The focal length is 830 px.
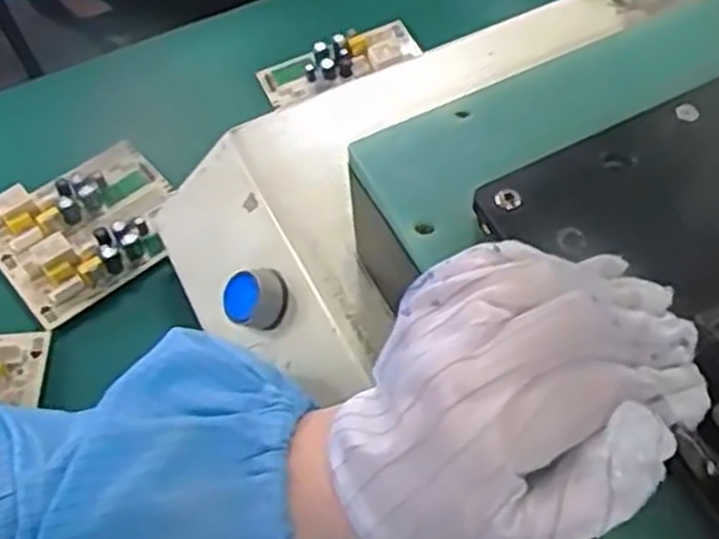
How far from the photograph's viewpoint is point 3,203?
505 millimetres

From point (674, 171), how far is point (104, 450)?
0.752ft

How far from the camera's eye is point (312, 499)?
0.30 metres

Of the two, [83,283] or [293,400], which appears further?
[83,283]

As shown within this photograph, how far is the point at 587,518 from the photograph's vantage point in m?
0.23

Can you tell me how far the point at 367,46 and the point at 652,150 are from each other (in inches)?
11.84

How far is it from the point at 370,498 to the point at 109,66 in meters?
0.42

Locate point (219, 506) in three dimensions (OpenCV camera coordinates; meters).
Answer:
(-0.049, 0.083, 0.291)

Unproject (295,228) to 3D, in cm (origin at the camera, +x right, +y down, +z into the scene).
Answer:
(-3.2, -2.0, 41.6)

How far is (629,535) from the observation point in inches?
9.88

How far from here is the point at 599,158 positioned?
31.1cm

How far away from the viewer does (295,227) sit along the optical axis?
0.42 m

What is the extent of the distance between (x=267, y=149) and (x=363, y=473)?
21.4 centimetres

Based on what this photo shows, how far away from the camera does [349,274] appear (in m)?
0.40

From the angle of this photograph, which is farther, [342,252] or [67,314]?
[67,314]

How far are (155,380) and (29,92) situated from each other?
341 millimetres

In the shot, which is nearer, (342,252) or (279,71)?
(342,252)

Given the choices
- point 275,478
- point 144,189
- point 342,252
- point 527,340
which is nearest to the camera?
point 527,340

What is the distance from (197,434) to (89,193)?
0.26 m

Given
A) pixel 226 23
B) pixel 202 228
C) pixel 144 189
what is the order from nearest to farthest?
pixel 202 228 < pixel 144 189 < pixel 226 23

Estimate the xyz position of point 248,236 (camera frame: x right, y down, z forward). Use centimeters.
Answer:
(-5.6, -1.7, 42.5)

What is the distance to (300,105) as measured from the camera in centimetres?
45.2

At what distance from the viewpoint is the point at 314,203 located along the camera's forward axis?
421mm
